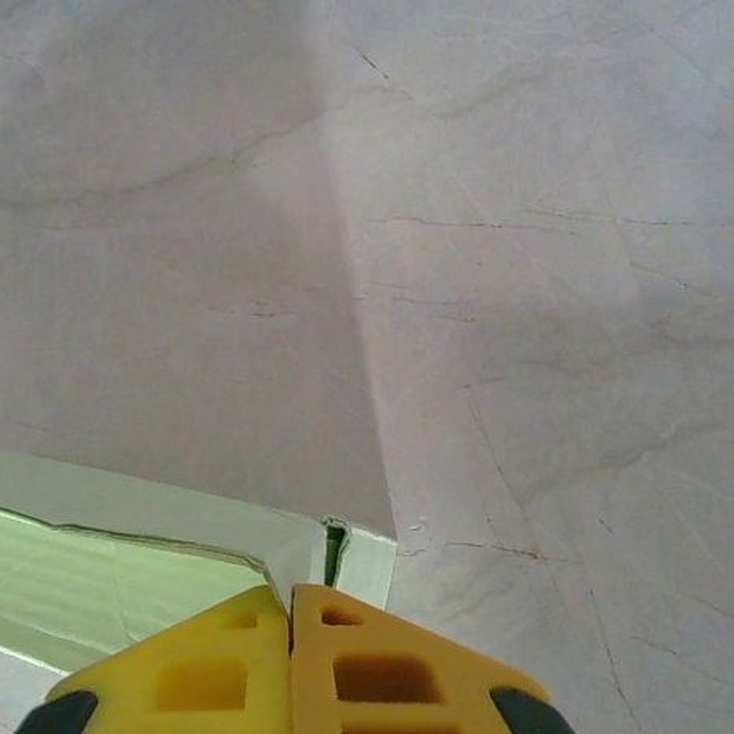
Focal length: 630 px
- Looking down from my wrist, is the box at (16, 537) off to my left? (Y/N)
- Y
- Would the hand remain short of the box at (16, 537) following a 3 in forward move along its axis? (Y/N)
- N
